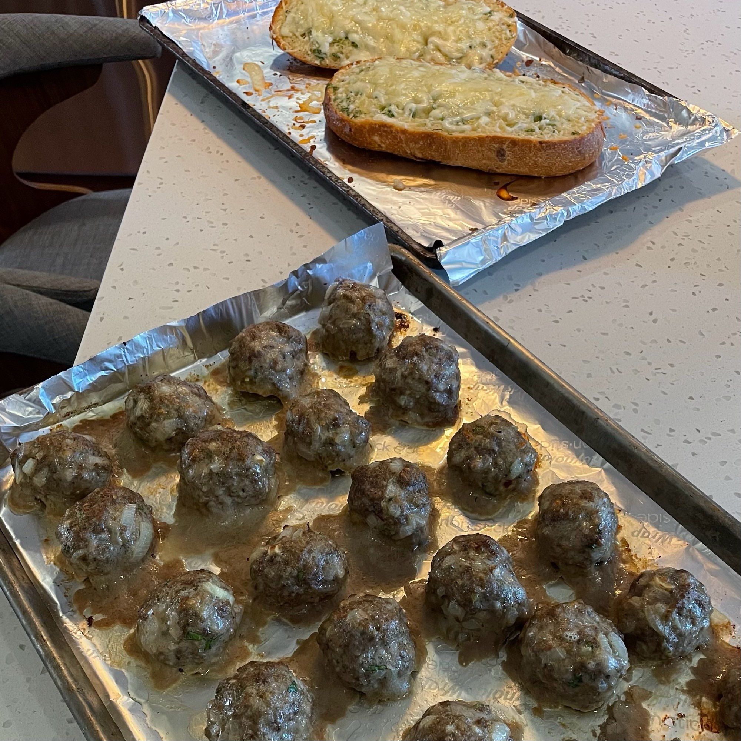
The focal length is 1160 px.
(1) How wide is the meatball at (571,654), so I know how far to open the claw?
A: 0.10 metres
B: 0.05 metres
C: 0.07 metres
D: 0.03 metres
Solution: B
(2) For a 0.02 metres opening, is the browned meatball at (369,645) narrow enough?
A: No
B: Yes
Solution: A
